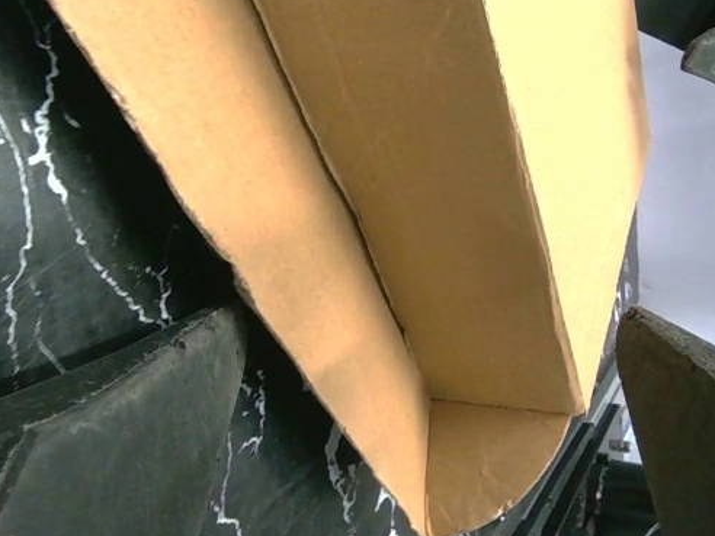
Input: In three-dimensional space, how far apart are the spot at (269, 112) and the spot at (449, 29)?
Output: 4.4 cm.
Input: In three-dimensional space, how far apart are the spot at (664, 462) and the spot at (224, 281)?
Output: 10.5 cm.
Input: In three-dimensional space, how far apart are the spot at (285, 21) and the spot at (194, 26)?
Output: 2.2 cm.
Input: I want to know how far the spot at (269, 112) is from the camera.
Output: 14.3 cm.
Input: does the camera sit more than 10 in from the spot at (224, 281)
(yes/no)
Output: No.
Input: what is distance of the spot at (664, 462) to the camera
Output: 11.4 cm.
